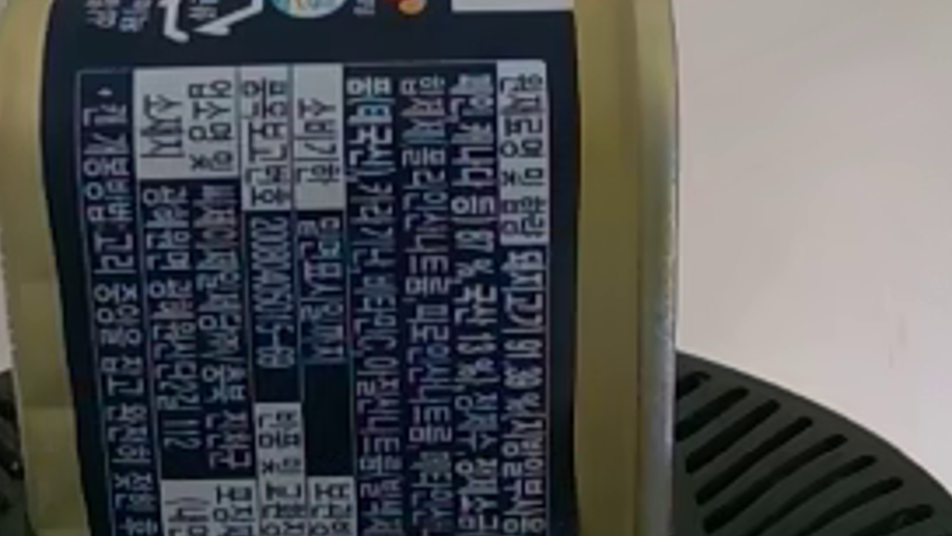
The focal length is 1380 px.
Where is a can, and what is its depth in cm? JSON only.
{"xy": [341, 218], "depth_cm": 9.2}
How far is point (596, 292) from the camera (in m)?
0.093
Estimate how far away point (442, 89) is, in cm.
9.0
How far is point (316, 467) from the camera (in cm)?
9.6
